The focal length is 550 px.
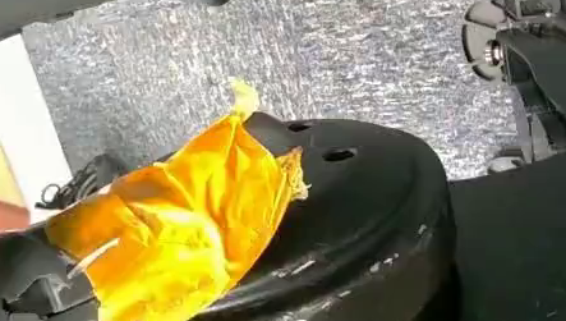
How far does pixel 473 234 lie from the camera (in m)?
0.184

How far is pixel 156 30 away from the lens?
1.152 metres

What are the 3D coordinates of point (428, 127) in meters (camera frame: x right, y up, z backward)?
(0.216, 0.050, -0.805)

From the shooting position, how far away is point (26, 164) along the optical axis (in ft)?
5.625

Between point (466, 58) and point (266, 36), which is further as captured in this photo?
point (266, 36)

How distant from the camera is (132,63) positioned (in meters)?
1.261

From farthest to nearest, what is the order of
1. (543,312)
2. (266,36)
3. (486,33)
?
(266,36)
(486,33)
(543,312)

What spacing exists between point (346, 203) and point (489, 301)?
5.6 cm

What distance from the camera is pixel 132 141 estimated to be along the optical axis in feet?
4.547

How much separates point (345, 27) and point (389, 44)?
0.079 m

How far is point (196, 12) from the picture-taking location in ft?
3.427

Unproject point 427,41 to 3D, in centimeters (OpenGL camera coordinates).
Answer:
(20.1, 16.6, -74.5)

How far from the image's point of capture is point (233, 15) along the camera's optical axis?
0.981 metres

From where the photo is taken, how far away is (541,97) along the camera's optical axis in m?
0.347

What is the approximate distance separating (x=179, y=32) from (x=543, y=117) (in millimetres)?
892

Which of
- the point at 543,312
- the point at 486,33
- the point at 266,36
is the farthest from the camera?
the point at 266,36

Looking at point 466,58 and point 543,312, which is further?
point 466,58

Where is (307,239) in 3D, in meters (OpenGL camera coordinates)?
(0.005, -0.017, -0.121)

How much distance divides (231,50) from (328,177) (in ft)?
2.987

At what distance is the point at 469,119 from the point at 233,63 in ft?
1.530

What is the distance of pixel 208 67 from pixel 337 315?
3.295ft

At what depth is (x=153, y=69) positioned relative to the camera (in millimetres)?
1215
